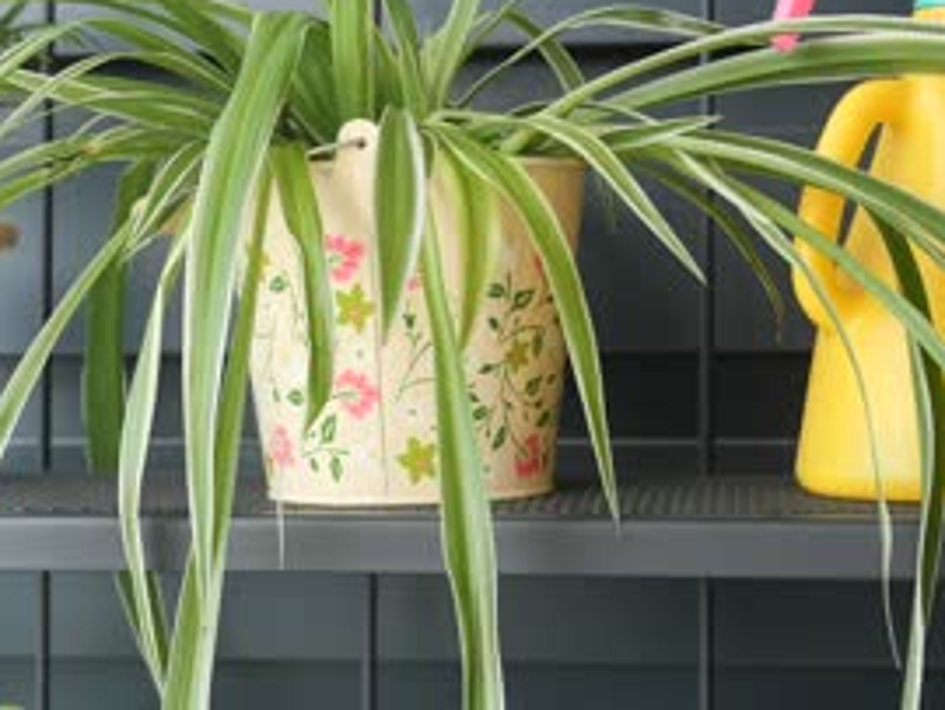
In this picture, how far from the camera is the metal bucket planter @ (x=400, y=358)? In centimetres, please. Digits only.
115.7
How far away from the viewer does the yellow watering can @ (x=939, y=169) sit? In centimetres, please. Digits only.
119.0
How much further away from here is the watering can handle @ (x=831, y=204) than the spider plant leaf @ (x=225, y=246)? In centimetres, please. Digits only.
16.2
From the camera, how far is the spot at (x=449, y=176)? In centimetres, please. Digits only.
114.3
How much is the distance from the watering can handle @ (x=831, y=204) to the spider plant leaf @ (x=225, y=246)? In centimetres, please. Digits only.
29.3
Is the spot at (x=323, y=522) more than 210 cm from where the picture was taken? Return a boolean.
false
